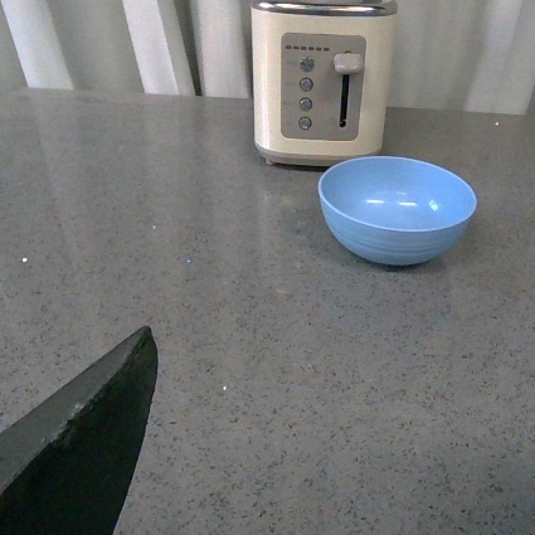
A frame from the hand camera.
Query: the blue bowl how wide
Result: Approximately 12.9 cm.
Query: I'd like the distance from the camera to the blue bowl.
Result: Approximately 48.9 cm.
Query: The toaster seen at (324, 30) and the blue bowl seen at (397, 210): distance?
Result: Approximately 18.9 cm.
